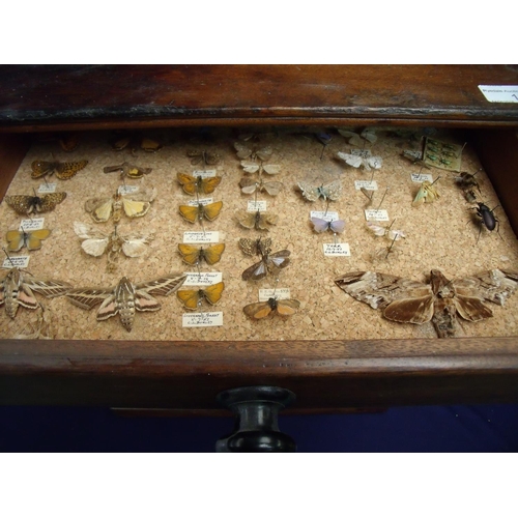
Question: Could you estimate how far the small white tag located at (x=202, y=319) is from the camera, in centimetres? Leave out the unit.
Answer: 40.2

Question: Which of the two, the spread moth wings located at (x=34, y=202) or the brown moth located at (x=126, y=297), is bigger when measured along its longest axis?
Answer: brown moth

Question: For the orange butterfly located at (x=270, y=307) and the spread moth wings located at (x=34, y=202), whose distance to the camera is larger?
Answer: spread moth wings

Question: Measure the small white tag located at (x=202, y=319) for me, longest side. In centimetres, please. Leave out the unit.
Answer: 2.4

Question: The orange butterfly located at (x=270, y=307) — how long is it, in centimetres? Leave out the unit.
Answer: 3.4

